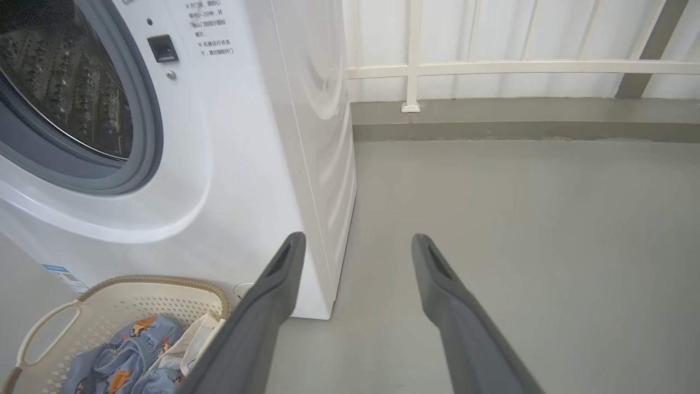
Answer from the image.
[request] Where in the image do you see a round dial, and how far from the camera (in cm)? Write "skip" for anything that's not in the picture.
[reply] skip
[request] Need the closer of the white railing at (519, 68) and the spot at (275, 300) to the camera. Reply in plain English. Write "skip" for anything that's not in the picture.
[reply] From the camera's viewpoint, the closer of the white railing at (519, 68) and the spot at (275, 300) is the spot at (275, 300).
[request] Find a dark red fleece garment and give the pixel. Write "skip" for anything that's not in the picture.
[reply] skip
